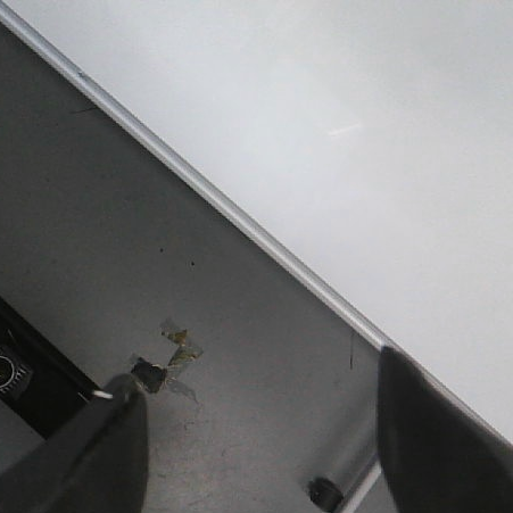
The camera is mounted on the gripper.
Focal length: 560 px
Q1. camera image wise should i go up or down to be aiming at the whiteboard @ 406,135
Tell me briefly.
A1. The gripper should go up.

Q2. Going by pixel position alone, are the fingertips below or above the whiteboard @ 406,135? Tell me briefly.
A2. The fingertips appear below the whiteboard @ 406,135 in the image.

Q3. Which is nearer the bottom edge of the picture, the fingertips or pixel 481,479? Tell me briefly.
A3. Pixel 481,479 is closer to the bottom edge than the fingertips.

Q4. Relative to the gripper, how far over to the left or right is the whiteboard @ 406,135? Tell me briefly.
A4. Something like 9 centimeters right.

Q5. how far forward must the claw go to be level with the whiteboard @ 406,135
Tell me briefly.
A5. The whiteboard @ 406,135: 26 centimeters.

